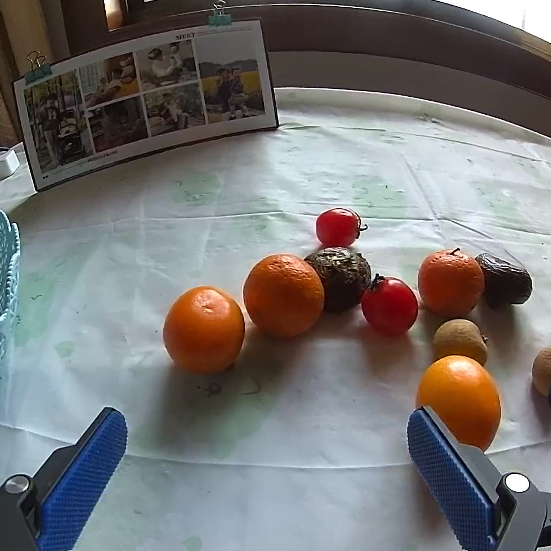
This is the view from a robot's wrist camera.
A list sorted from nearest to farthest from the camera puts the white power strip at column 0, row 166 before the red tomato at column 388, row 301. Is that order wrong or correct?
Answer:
wrong
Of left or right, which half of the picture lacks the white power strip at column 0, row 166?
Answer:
right
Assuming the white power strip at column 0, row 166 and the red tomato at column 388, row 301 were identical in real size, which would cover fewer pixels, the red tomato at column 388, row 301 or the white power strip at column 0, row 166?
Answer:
the white power strip
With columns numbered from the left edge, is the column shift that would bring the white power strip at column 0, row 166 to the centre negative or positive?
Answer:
positive
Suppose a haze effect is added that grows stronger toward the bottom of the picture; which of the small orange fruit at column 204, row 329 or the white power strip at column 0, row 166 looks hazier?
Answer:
the small orange fruit
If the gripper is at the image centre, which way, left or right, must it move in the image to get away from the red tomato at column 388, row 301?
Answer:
left
